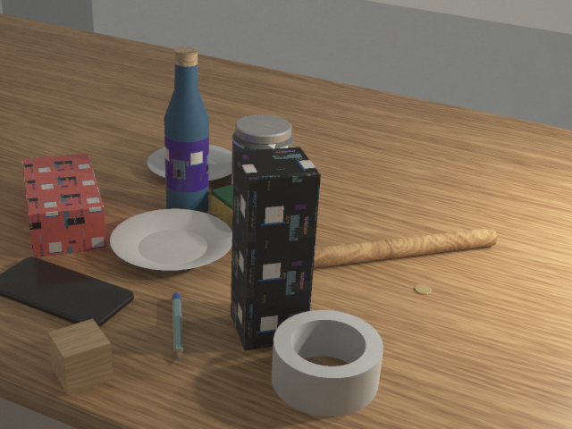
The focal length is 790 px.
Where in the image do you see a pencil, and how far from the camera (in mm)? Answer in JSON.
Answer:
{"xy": [177, 325], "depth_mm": 872}

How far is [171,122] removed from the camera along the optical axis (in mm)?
1046

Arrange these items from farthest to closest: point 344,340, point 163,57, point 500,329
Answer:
point 163,57, point 500,329, point 344,340

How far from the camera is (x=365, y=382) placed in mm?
765

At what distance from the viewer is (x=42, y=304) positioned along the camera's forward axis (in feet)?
2.944

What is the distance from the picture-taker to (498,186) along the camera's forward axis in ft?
4.098

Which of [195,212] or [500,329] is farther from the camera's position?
[195,212]

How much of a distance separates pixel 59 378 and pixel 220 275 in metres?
0.252

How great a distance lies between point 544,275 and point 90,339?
0.580m

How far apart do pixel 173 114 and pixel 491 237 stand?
455 mm

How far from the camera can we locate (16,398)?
0.802 meters

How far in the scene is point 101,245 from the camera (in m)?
1.019

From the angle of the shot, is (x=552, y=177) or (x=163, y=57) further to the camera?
(x=163, y=57)

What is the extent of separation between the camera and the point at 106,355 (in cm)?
78.5

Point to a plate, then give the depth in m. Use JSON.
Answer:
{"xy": [172, 239], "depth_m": 1.044}

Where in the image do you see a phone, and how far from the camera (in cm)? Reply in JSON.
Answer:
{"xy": [61, 291], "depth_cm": 92.1}

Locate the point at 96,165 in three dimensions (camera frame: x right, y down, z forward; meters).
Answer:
(-0.295, -0.076, 1.240)

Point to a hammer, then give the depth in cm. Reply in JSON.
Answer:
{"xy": [403, 247], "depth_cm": 102.6}

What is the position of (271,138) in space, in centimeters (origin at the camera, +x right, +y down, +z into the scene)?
(-2.1, -10.8, 112.1)

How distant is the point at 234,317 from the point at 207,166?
0.279m

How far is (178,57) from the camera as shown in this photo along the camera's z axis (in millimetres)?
1015
